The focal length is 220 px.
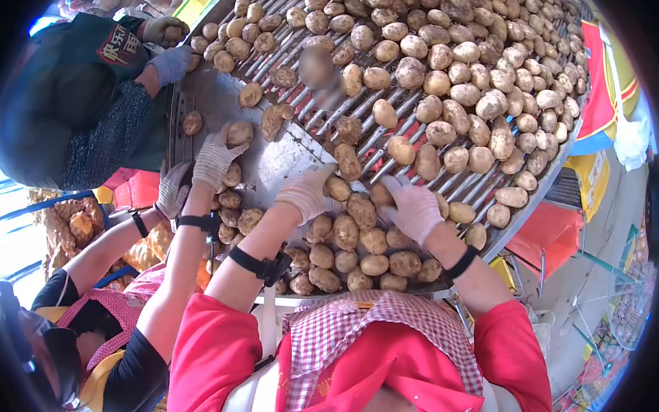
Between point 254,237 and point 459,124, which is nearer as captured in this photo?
point 254,237

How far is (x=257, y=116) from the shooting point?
47.7 cm

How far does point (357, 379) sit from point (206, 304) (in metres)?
0.223

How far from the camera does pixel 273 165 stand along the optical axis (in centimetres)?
49.7

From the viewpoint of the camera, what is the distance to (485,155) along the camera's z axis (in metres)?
0.375

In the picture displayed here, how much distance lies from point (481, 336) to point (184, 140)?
0.766 m

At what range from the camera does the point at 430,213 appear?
0.365 meters

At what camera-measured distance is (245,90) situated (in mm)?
418

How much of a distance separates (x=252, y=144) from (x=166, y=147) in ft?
0.854

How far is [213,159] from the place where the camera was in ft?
1.392

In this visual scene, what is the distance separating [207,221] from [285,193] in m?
0.206

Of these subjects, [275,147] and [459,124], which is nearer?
[459,124]

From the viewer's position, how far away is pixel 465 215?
414mm

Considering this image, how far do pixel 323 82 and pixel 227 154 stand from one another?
0.252m

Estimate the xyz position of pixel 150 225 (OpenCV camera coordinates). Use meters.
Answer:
(-0.475, 0.048, 0.449)

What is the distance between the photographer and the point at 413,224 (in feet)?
1.225

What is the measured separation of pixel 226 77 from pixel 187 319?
53.9 cm

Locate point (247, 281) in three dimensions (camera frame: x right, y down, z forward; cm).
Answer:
(-12.7, 11.8, 31.8)

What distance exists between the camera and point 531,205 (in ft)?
1.193

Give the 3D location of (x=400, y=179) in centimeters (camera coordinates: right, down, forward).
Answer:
(13.4, -5.0, 40.5)
